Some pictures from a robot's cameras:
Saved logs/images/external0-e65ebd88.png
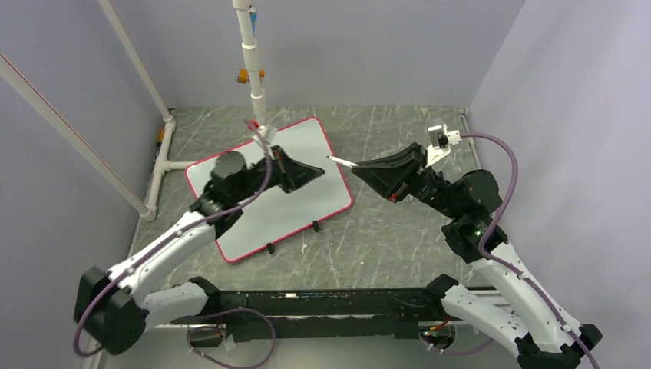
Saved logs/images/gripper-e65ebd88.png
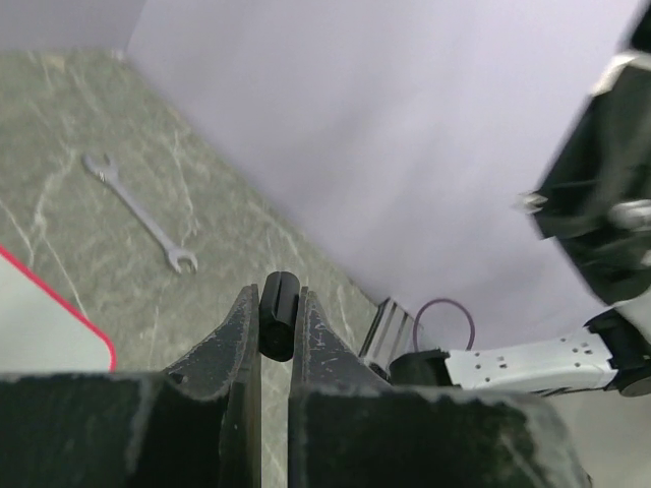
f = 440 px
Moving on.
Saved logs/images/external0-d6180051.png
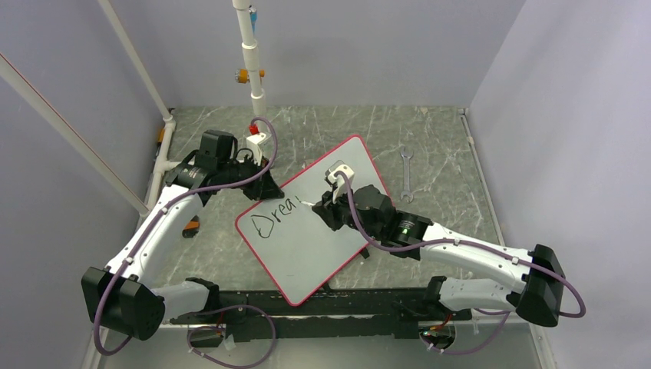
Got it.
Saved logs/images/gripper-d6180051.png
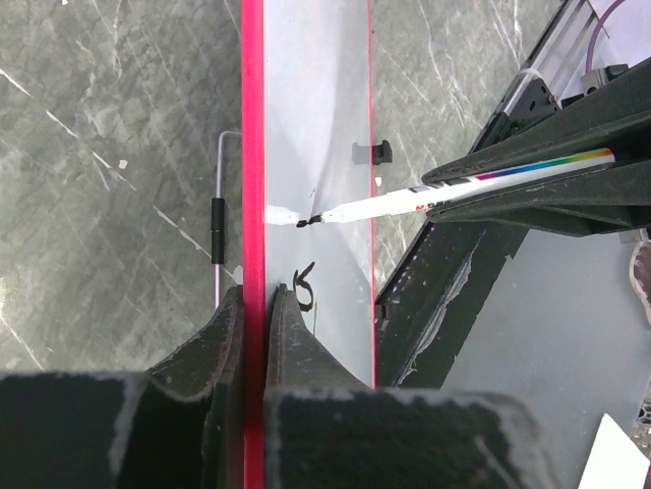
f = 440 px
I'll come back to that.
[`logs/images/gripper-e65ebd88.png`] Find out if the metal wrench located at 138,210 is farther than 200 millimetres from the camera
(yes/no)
yes
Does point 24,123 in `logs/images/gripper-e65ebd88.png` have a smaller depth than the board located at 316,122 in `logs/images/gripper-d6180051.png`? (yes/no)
no
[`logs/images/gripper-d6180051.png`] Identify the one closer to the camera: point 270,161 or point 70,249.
point 270,161
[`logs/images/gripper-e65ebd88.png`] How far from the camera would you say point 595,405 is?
1015 millimetres
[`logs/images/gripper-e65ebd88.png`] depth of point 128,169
636 millimetres
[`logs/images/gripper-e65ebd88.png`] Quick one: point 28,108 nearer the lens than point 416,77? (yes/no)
yes
